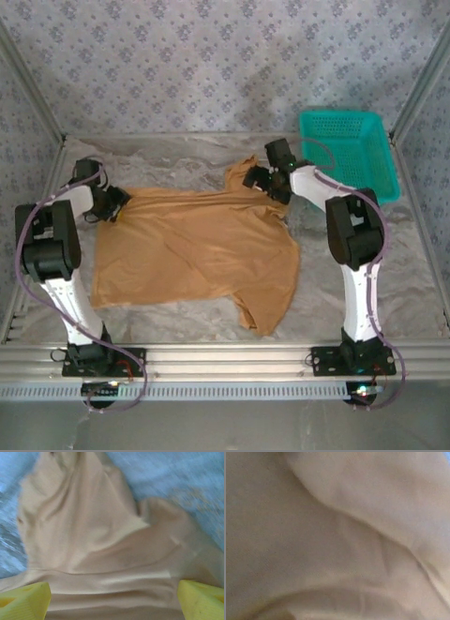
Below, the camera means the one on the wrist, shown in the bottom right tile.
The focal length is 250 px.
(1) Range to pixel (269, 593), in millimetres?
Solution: Estimated at 85mm.
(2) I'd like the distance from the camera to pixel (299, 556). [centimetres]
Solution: 8.7cm or so.
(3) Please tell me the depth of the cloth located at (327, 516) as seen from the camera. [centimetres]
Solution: 8.8cm from the camera.
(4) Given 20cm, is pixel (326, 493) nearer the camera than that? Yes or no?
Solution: yes
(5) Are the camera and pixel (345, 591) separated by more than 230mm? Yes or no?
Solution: no
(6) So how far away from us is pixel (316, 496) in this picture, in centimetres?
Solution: 8.4cm from the camera.
